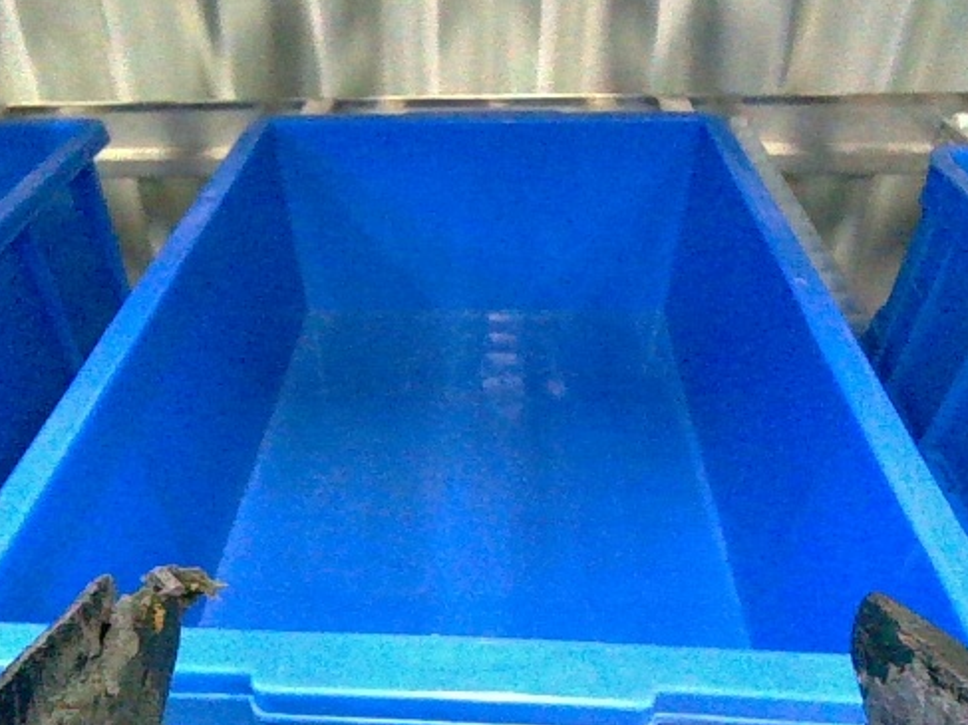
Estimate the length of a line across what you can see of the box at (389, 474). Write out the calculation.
Actual size ≈ 35.0 cm
Opposite edges: (23, 461), (943, 496)
Size in the image = √((943 - 23)² + (496 - 461)²) = 921 px
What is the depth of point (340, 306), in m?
0.718
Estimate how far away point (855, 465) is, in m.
0.325
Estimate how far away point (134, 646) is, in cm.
8.8
